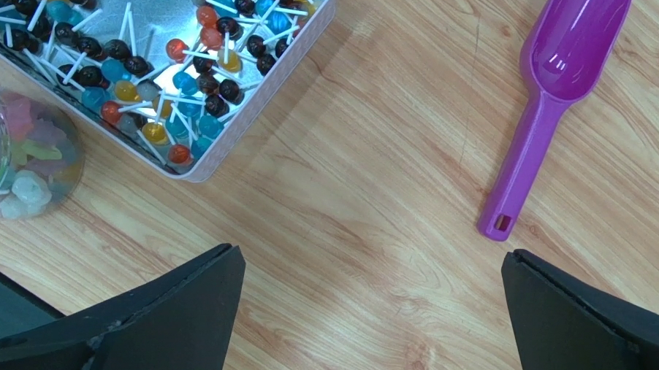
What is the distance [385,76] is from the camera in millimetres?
360

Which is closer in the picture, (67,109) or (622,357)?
(622,357)

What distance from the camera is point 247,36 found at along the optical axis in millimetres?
344

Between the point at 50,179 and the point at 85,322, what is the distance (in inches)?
9.82

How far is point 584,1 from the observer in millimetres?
328

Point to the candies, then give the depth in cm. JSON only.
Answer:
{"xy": [28, 156], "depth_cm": 27.6}

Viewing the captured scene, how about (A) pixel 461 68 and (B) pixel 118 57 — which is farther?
(A) pixel 461 68

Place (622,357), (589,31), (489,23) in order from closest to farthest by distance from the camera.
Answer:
(622,357), (589,31), (489,23)

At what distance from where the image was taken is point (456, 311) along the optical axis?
359 millimetres

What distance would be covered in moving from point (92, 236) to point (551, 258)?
0.347 meters

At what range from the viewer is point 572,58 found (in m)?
0.340

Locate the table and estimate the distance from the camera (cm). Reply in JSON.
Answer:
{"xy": [384, 161], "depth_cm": 35.9}

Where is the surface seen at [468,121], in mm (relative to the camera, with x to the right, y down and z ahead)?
(110, -50, 363)

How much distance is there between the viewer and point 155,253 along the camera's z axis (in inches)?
13.66

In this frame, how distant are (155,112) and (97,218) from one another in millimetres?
86

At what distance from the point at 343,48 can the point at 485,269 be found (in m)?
0.203

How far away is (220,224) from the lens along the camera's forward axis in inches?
13.79

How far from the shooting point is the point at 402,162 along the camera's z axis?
0.359 metres

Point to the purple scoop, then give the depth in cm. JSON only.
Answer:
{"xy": [560, 63], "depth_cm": 34.1}

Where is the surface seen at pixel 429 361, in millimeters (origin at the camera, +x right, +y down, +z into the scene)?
(78, 138, 356)
